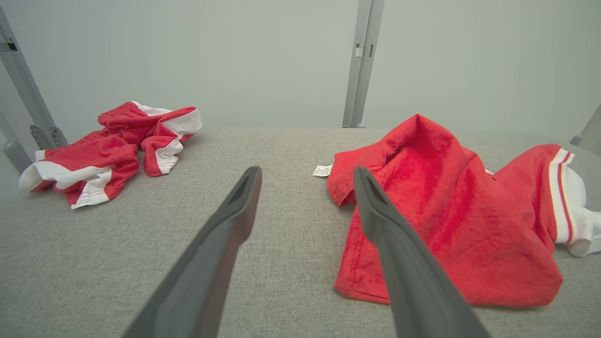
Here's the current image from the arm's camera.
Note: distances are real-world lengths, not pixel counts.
[INFO] point-to-point distance pixel (438, 187)–pixel (396, 188): 1.5 in
[INFO] point-to-point distance pixel (228, 227)–pixel (369, 230): 2.0 in
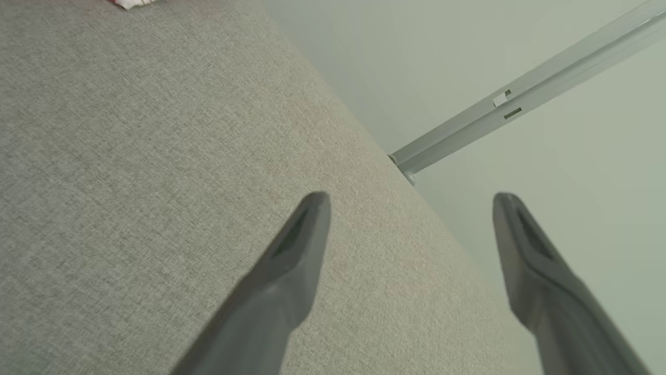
[INFO] point-to-point distance pixel (129, 265)–pixel (636, 190): 35.0 in
[INFO] point-to-point distance pixel (368, 296)–pixel (94, 175): 7.6 in
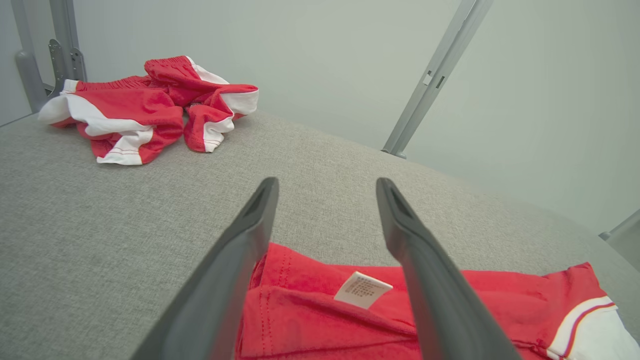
[INFO] point-to-point distance pixel (196, 58)–pixel (138, 149): 19.6 in
[INFO] point-to-point distance pixel (202, 210)–pixel (229, 33): 21.7 in
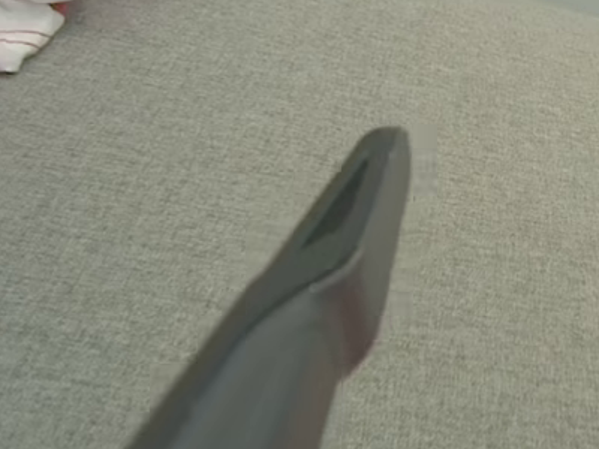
[INFO] point-to-point distance pixel (207, 421)–pixel (77, 102): 8.6 in
[INFO] point-to-point distance pixel (143, 267)–pixel (475, 226): 4.1 in
